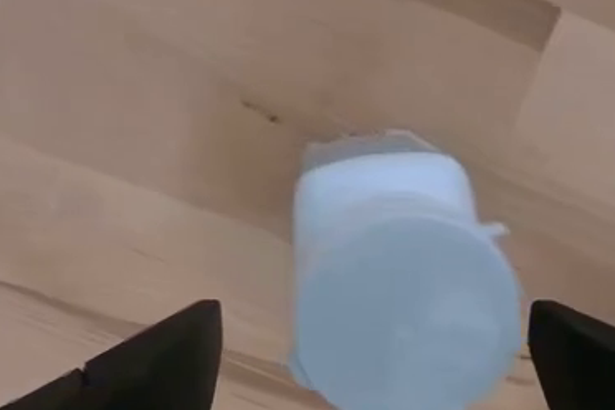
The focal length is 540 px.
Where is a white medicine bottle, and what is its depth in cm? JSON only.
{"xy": [389, 265], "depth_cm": 8.9}
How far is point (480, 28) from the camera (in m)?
0.157
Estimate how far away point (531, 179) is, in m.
0.169
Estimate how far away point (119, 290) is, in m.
0.177
